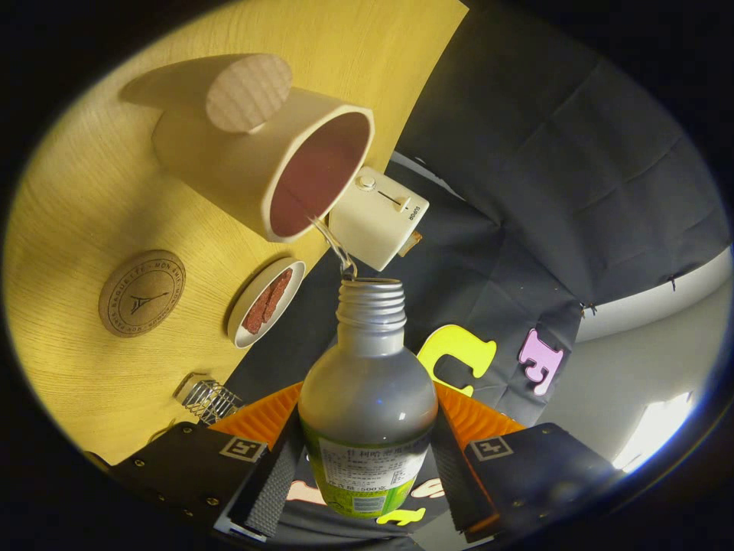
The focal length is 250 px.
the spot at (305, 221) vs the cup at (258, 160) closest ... cup at (258, 160)
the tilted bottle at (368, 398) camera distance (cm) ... 8.5
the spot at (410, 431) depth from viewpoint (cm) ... 8.3
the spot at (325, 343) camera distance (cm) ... 68.4
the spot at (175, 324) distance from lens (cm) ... 20.7
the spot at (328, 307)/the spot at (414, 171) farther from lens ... spot at (414, 171)
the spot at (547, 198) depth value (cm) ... 76.0
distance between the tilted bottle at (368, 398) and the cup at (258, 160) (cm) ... 10.3
